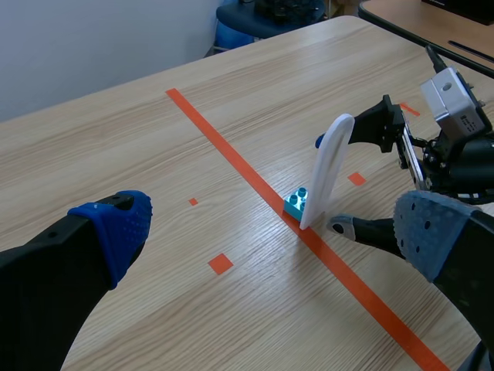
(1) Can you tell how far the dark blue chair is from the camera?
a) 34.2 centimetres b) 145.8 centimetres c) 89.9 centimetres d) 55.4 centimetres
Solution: b)
